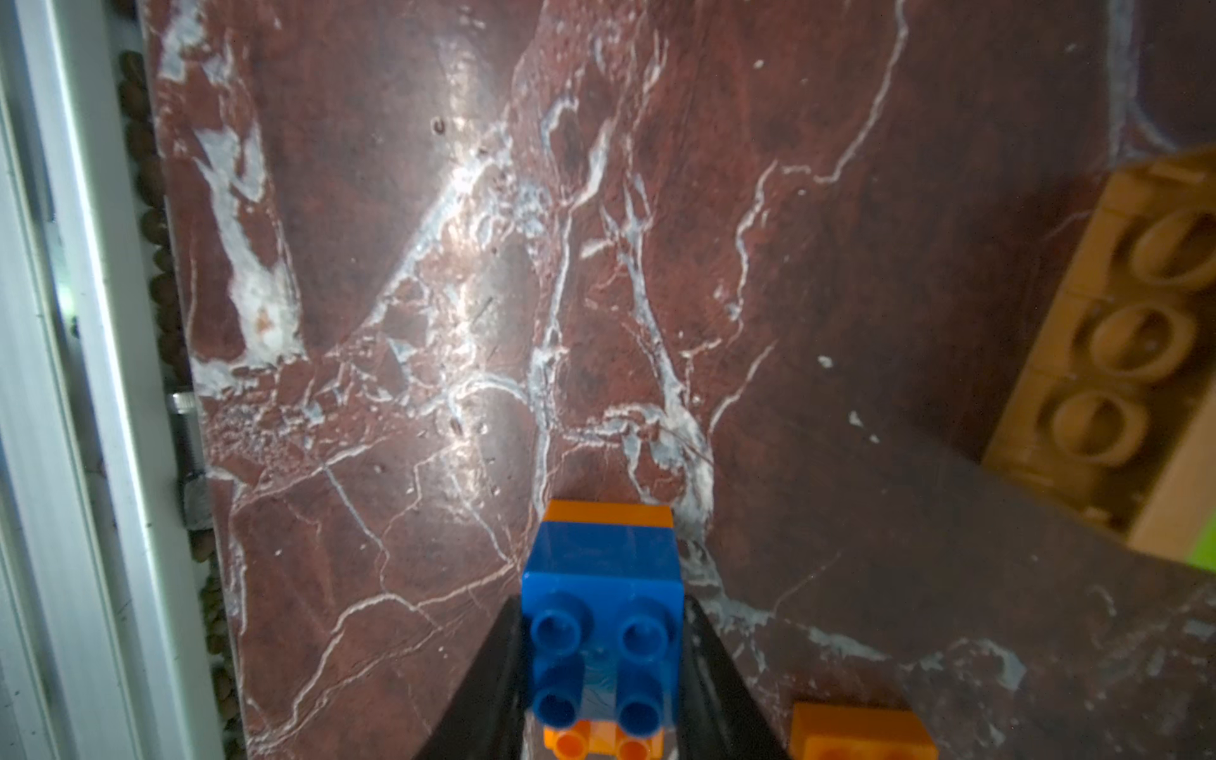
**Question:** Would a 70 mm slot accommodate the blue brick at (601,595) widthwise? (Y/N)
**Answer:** Y.

